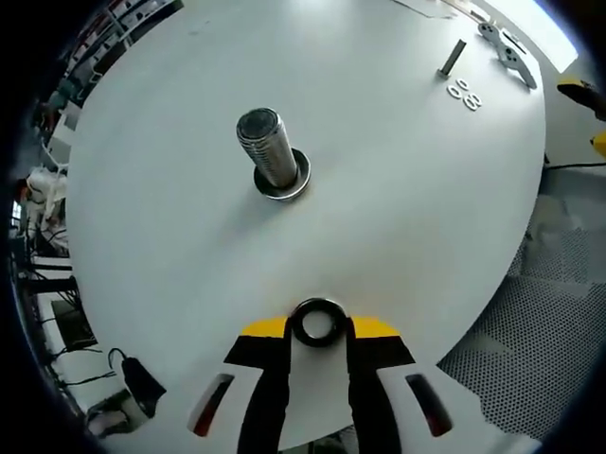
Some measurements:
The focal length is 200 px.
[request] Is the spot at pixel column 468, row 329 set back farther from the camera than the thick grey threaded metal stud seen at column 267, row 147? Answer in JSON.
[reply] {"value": true}
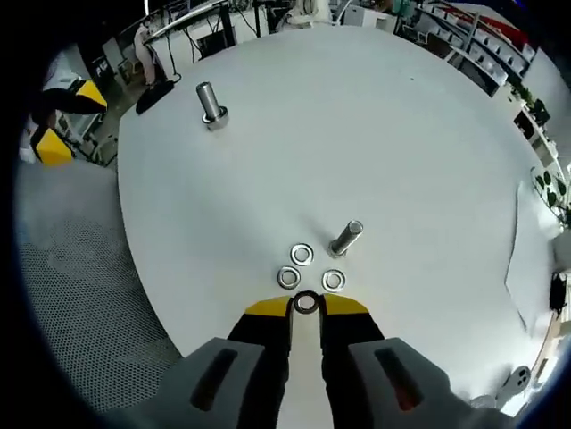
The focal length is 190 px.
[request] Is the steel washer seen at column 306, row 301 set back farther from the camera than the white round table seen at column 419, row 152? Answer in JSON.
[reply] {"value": false}
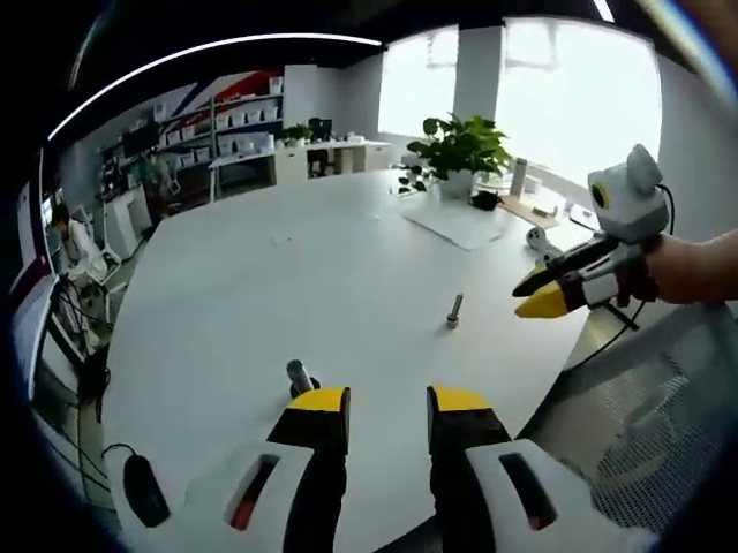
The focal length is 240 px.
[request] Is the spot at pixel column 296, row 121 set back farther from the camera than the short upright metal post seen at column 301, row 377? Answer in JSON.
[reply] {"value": true}
